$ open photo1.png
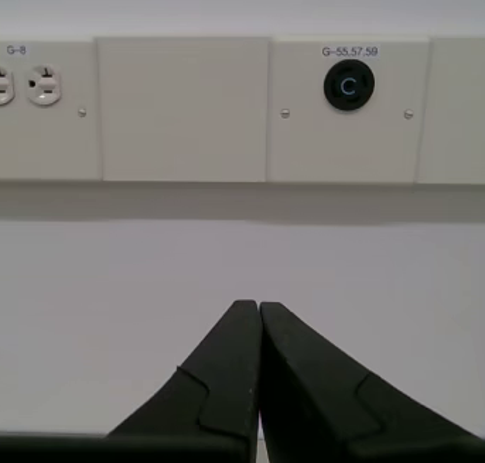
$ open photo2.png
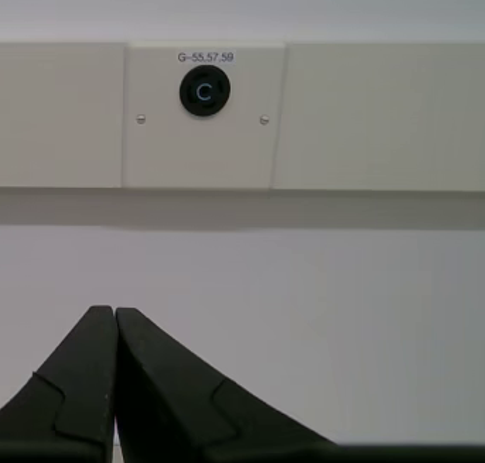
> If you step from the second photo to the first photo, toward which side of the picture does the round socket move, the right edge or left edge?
right edge
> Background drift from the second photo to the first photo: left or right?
right
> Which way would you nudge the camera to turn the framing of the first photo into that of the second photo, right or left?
right
